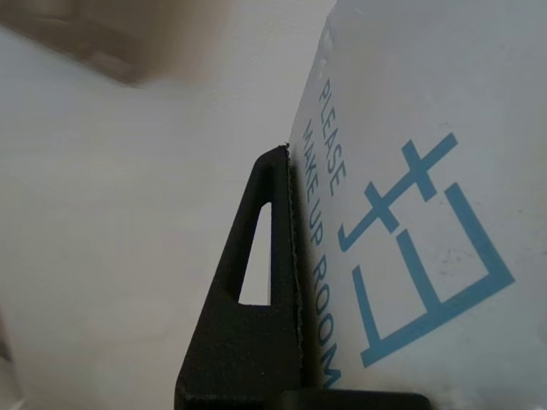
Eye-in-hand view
Estimate how far from the lens pixel (168, 220) is. A rough figure will do.
approx. 259mm

Need depth of pixel (193, 231) from the camera. A rough figure will do.
approx. 259mm

Find the depth of pixel (127, 227). A rough figure will do.
approx. 279mm

How distant is pixel (193, 231) from pixel (124, 176)? A rough figure will do.
approx. 47mm

quick q: pixel (128, 242) under 700mm from the cam?
yep

